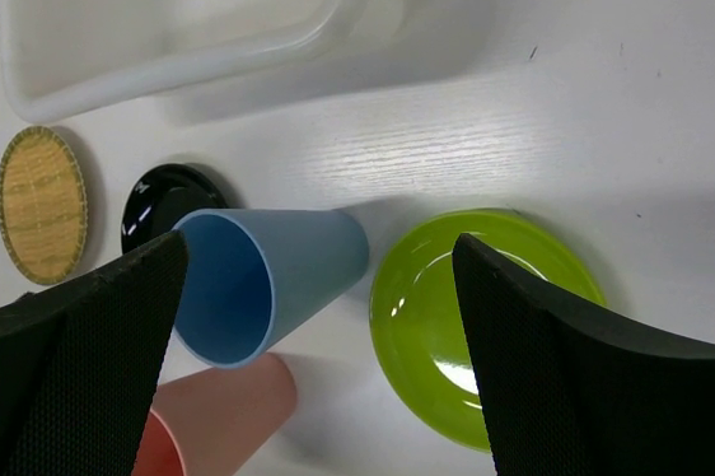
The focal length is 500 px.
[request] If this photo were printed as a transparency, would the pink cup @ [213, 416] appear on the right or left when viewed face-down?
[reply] right
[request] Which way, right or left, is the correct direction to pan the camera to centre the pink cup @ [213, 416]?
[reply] left
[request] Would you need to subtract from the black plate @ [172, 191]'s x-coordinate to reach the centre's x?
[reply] no
